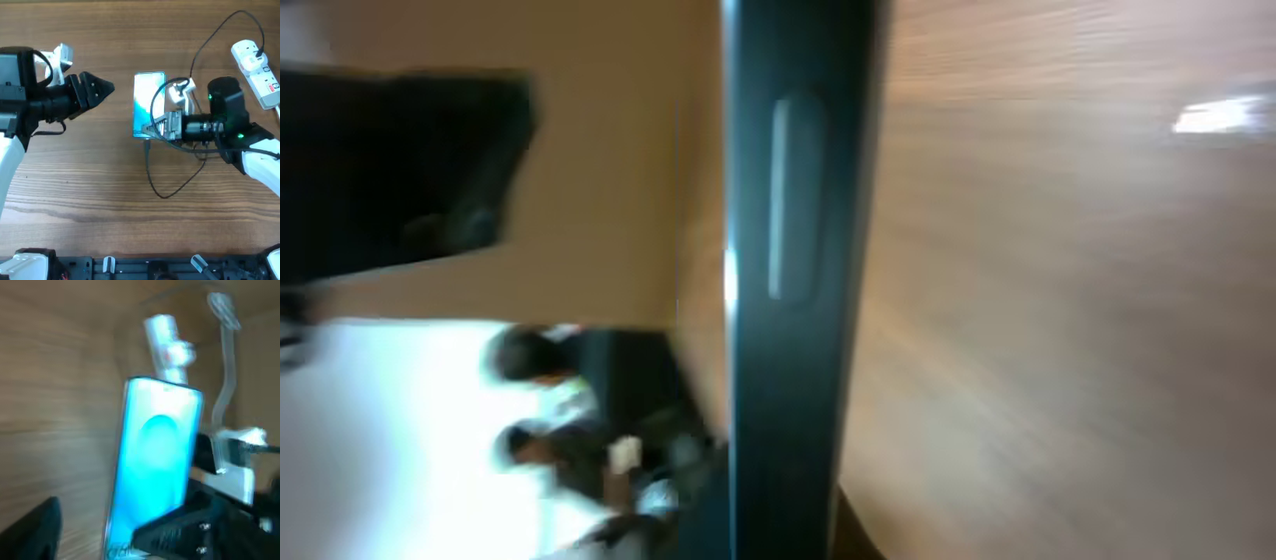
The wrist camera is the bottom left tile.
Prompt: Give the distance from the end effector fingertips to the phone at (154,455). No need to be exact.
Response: 6 cm.

